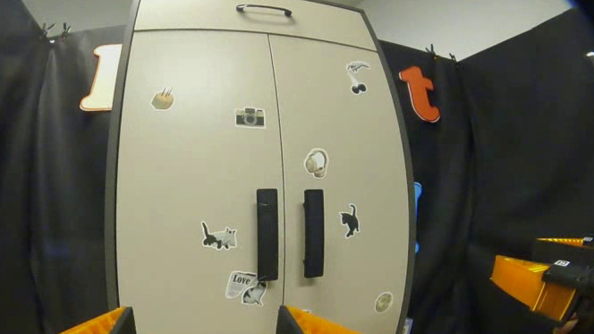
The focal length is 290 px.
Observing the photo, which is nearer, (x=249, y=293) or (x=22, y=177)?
(x=249, y=293)

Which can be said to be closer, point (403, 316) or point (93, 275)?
point (403, 316)

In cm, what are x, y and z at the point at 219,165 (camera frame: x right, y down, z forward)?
(-10.9, -0.3, 39.3)

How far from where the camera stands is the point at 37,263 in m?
0.54

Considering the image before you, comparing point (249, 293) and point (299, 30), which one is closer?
point (249, 293)

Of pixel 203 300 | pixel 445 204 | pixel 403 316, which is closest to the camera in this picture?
pixel 203 300

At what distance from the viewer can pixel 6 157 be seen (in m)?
0.46

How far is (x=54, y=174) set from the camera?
610 mm

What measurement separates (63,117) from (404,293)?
103.2 cm

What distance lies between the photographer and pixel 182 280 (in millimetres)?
343

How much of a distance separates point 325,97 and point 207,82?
198mm

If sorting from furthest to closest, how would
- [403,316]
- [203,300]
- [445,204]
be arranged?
[445,204]
[403,316]
[203,300]

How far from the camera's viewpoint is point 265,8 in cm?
50.3

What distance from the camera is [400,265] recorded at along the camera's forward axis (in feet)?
1.55

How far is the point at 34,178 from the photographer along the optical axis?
58.0 cm

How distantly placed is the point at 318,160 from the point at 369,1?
220.0 cm

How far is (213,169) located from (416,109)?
81.0cm

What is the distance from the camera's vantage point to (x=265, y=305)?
38.2 cm

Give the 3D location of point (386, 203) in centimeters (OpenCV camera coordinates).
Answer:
(16.1, 6.8, 48.2)

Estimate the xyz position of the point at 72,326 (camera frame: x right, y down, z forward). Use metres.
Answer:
(-0.644, 0.573, 0.546)

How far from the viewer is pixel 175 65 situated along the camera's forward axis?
40.4 centimetres

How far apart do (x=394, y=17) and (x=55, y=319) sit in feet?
8.63

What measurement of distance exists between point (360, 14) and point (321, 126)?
38.1cm
